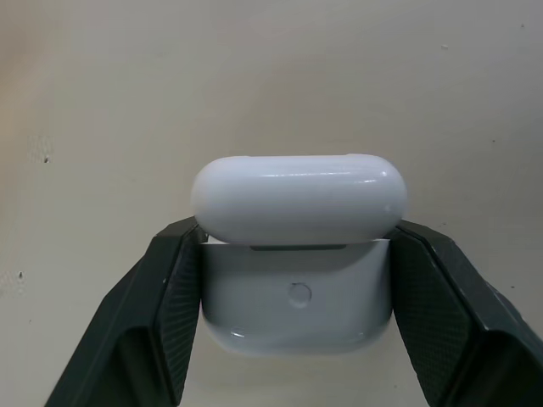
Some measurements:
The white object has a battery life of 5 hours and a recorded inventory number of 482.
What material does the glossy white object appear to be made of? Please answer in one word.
Plastic
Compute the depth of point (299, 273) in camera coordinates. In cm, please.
Roughly 8.2 cm from the viewpoint.
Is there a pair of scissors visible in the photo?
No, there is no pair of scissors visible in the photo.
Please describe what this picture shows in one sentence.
The picture shows a glossy white case with an open lid positioned between two dark gripper fingers above a plain, light-coloured surface.
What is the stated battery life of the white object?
The stated battery life of the white object is 5 hours.
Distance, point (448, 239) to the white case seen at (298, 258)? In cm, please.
Looks like 3.4 cm.
